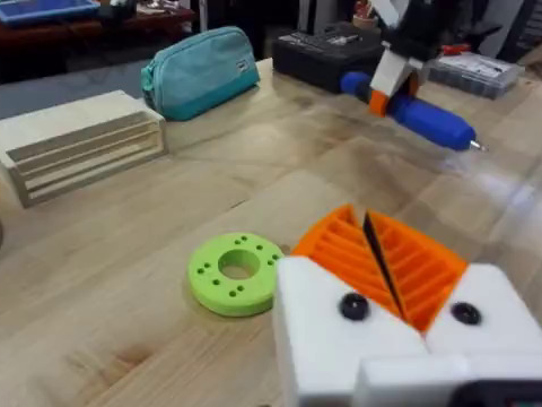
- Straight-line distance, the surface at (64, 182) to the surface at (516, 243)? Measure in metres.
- Around 0.503 metres, point to point.
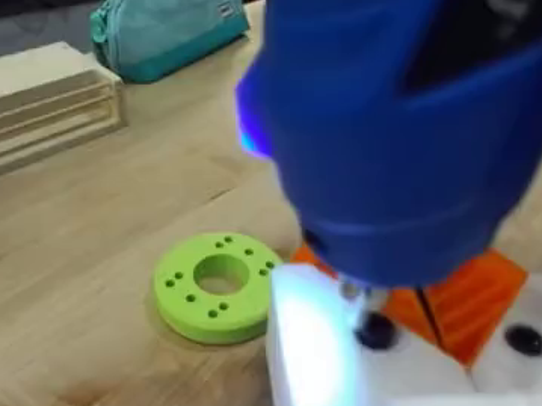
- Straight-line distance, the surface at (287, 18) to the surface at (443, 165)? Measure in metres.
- Around 0.036 metres, point to point.
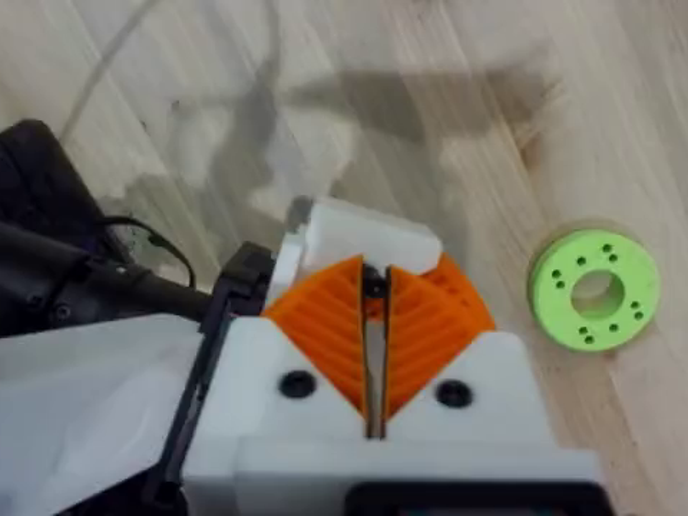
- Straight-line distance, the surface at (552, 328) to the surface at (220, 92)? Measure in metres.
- Around 0.287 metres, point to point.
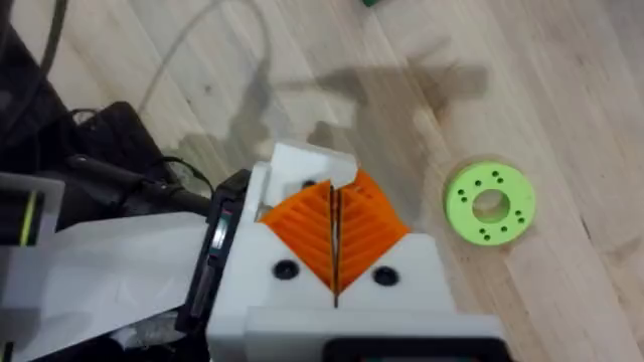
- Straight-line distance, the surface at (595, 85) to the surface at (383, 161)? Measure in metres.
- Around 0.219 metres, point to point.
